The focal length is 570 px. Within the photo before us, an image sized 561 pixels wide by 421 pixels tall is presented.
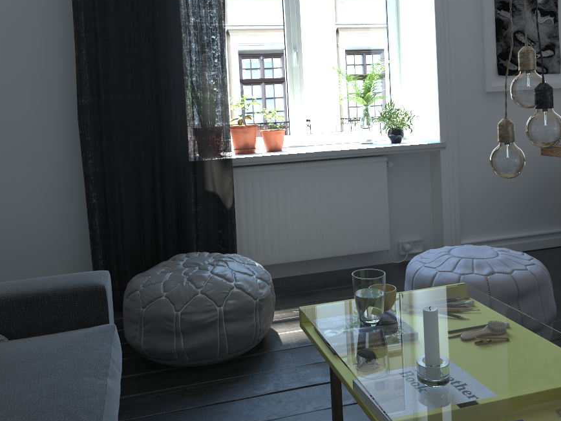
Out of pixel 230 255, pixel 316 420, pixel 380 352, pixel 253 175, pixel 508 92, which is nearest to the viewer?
pixel 316 420

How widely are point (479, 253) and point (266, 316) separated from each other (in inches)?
37.4

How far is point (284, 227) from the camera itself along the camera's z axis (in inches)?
136

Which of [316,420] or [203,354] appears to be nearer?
[316,420]

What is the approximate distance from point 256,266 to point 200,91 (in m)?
1.03

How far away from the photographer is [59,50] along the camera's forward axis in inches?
117

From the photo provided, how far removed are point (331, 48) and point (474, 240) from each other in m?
1.59

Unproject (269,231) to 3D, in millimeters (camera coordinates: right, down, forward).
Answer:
(-63, 119, 3431)

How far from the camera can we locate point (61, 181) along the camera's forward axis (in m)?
3.09

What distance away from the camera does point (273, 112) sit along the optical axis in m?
3.60

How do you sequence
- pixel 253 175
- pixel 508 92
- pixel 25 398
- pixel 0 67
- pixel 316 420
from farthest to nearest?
pixel 508 92 → pixel 253 175 → pixel 0 67 → pixel 316 420 → pixel 25 398

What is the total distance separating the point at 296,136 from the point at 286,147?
10cm

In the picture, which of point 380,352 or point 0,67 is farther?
point 380,352

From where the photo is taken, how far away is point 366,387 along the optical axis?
10.2 m

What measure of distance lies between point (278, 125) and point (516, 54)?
1.64 meters

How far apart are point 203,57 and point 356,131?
4.43 ft

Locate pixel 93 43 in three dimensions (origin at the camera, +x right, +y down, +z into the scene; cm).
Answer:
(-97, -86, 288)

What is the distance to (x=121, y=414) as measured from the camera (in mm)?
2124

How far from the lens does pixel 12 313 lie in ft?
6.25

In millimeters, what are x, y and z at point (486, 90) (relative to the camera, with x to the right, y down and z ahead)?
(1334, -766, 3574)

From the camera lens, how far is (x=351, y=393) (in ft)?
4.76

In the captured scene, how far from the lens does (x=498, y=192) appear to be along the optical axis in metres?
3.74

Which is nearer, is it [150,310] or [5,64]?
[150,310]
